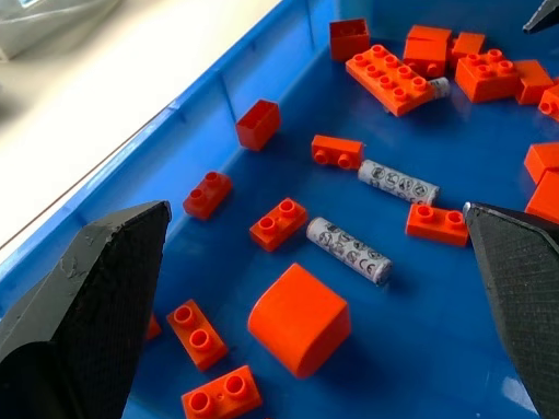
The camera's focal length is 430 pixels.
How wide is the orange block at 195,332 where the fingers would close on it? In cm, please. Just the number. 1.5
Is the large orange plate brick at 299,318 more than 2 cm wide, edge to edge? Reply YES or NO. YES
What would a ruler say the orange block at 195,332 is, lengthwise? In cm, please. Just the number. 3.1
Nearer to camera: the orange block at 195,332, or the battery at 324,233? orange block
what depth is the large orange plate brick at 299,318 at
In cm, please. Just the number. 17.3
